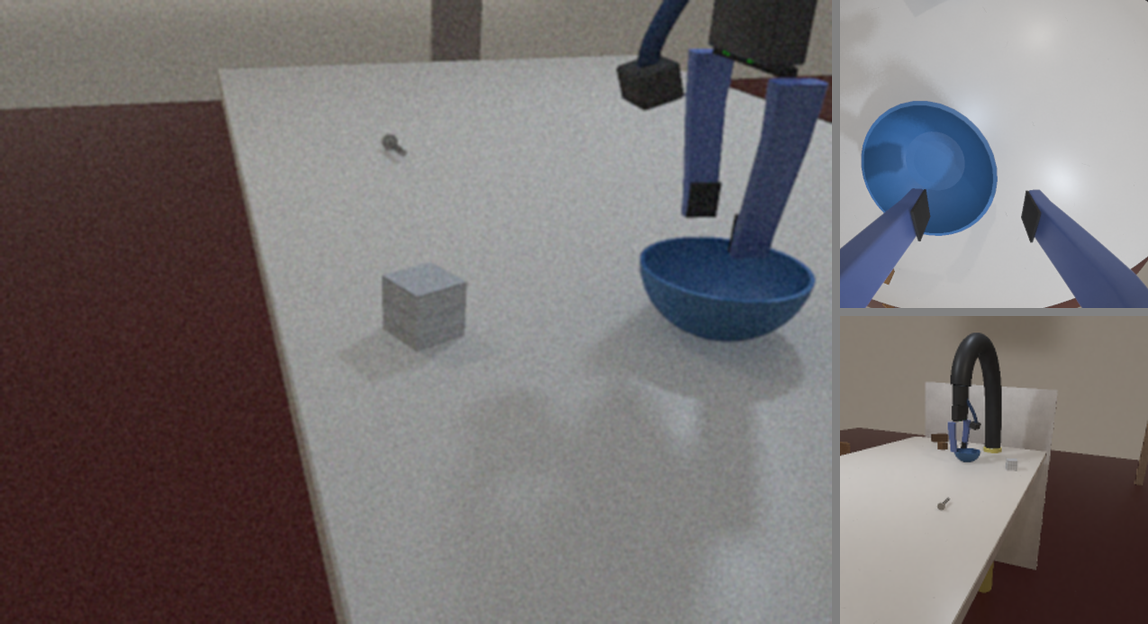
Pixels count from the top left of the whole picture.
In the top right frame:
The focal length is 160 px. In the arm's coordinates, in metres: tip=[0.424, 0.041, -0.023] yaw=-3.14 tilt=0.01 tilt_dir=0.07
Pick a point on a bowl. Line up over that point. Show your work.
Bowl: pixel (930, 164)
Where the gripper would land: (976, 184)
Offset right in the image: about -0.044 m
Offset up in the image: about 0.013 m
Image right, in the arm's axes = (cos(yaw), sin(yaw)) = (cos(-3.14), sin(-3.14)) = (-1.000, -0.002)
Image up, in the arm's axes = (-sin(yaw), cos(yaw)) = (0.002, -1.000)
Move = offset right * image right + offset up * image up = -0.044 * (-1.000, -0.002) + 0.013 * (0.002, -1.000) = (0.044, -0.013) m
New position = tip + move = (0.424, 0.041) + (0.044, -0.013) = (0.468, 0.028) m
Distance to move = sqrt(0.044^2 + (-0.013)^2) = 0.046 m
Already lined up (within 0.02 m)? 0.046 >= 0.02, so no
